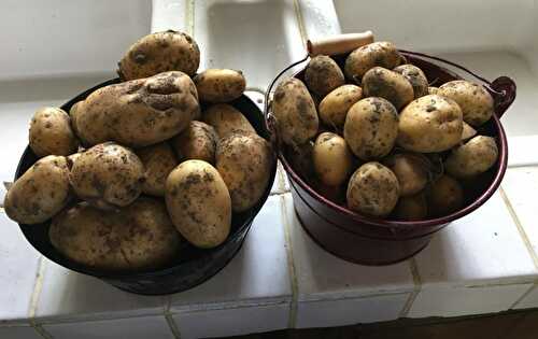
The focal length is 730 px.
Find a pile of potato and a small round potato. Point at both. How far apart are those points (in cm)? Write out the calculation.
Pile of potato: pixel (144, 163), depth ≈ 58.8 cm
Small round potato: pixel (199, 203), depth ≈ 56.1 cm
Offset across the image ≈ 5.7 cm
Depth offset = 58.8 - 56.1 = 2.7 cm
Distance = sqrt(offset across the image^2 + depth offset^2) = sqrt(5.7^2 + 2.7^2) = 6.3 cm
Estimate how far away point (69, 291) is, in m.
0.657
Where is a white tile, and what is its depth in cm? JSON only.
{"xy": [88, 297], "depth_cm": 65.2}
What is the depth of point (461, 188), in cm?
61.9
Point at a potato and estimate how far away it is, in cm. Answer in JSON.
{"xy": [116, 236], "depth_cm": 56.6}
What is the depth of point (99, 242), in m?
0.564
